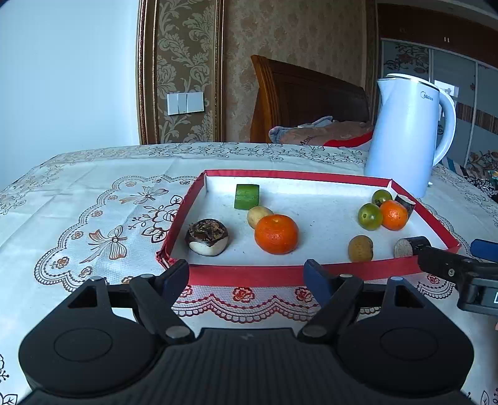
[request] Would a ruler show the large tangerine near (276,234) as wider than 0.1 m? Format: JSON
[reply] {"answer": false}
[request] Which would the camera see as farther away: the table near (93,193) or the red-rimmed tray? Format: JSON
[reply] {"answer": "table"}
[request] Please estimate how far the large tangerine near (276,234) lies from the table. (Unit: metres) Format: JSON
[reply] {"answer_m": 0.318}
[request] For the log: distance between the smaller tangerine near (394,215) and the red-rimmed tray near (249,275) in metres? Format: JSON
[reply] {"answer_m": 0.206}
